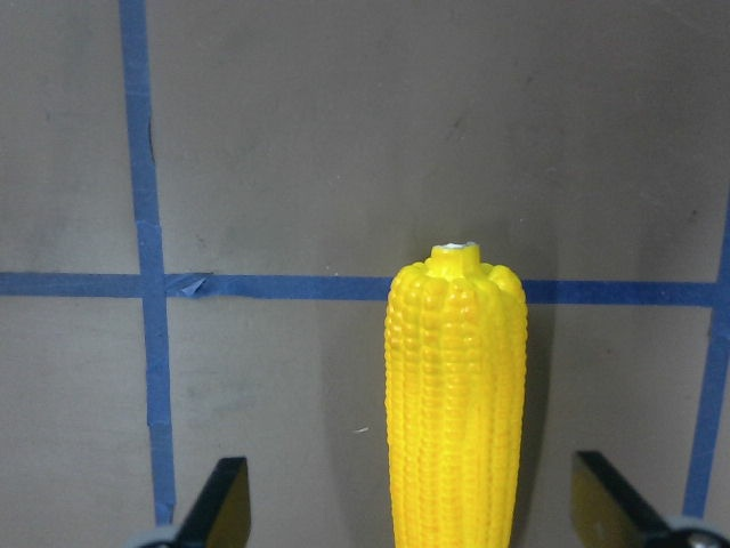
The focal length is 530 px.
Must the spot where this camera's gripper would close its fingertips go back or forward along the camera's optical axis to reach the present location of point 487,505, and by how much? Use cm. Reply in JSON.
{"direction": "forward", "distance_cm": 2.7}

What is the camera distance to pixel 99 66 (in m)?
0.202

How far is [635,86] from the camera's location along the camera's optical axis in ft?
0.658

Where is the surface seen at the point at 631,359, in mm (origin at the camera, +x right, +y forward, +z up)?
(111, 222, -35)

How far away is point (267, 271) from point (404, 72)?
0.095 meters

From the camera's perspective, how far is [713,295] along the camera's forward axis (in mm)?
216

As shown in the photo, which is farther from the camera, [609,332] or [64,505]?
[64,505]

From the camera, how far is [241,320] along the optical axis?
22.2cm

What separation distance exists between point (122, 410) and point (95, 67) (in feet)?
0.464

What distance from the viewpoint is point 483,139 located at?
0.205 metres

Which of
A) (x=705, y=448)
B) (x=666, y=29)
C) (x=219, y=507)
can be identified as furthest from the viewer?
(x=705, y=448)

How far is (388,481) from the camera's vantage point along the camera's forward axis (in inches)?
9.29

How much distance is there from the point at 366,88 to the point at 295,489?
0.174 meters

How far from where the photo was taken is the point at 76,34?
0.657 feet

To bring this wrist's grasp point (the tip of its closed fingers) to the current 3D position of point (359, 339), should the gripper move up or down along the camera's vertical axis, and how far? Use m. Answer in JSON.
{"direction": "up", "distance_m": 0.031}

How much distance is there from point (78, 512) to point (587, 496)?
0.224m

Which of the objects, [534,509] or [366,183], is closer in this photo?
[366,183]

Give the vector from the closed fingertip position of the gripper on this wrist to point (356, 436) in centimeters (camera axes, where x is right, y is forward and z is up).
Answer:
(-1.7, 7.1, -1.3)

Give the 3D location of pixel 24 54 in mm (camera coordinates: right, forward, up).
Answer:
(-131, 202, 85)

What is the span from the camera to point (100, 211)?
0.701ft

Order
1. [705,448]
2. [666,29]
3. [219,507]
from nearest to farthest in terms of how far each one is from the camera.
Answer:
1. [219,507]
2. [666,29]
3. [705,448]

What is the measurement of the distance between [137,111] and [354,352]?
129 millimetres

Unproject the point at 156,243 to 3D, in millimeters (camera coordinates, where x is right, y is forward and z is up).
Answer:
(-85, 216, 13)

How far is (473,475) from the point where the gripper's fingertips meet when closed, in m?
0.036

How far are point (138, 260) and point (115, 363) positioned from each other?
0.047 meters

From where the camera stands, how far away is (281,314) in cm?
22.1

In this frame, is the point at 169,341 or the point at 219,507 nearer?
the point at 219,507
